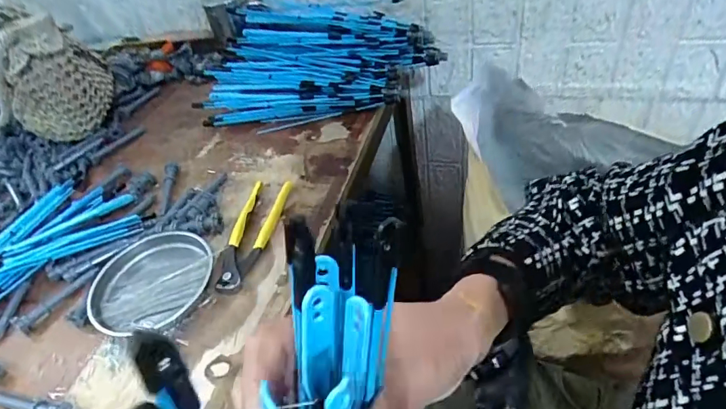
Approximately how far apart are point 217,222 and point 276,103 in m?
0.23

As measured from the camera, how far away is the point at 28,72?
65.8cm

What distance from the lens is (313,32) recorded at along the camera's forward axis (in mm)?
747

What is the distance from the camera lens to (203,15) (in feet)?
2.96

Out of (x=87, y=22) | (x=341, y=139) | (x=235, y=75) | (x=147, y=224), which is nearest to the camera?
(x=147, y=224)

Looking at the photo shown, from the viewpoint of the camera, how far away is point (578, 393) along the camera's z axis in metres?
0.48

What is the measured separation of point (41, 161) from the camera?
70.9 cm

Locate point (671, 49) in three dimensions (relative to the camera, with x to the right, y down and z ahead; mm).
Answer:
(493, -248, 722)

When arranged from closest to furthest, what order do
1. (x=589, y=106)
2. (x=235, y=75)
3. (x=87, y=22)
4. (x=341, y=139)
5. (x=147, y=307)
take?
(x=147, y=307) < (x=341, y=139) < (x=235, y=75) < (x=589, y=106) < (x=87, y=22)

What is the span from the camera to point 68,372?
1.461 feet

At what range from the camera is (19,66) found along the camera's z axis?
651mm

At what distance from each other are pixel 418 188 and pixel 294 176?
53.3 centimetres

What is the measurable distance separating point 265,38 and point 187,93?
17.1 cm

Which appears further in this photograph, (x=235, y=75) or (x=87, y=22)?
(x=87, y=22)

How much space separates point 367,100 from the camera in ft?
2.25

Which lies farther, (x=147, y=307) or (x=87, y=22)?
(x=87, y=22)

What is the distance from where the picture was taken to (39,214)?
0.58 metres

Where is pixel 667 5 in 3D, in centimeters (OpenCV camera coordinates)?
(46.3, -30.3, 68.9)

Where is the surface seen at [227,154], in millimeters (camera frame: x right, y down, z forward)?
(-205, -76, 682)

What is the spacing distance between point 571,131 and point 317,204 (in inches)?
15.55

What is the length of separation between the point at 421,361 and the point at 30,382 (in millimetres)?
434

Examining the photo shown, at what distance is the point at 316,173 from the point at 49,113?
0.45 meters

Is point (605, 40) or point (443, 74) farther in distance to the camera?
point (443, 74)
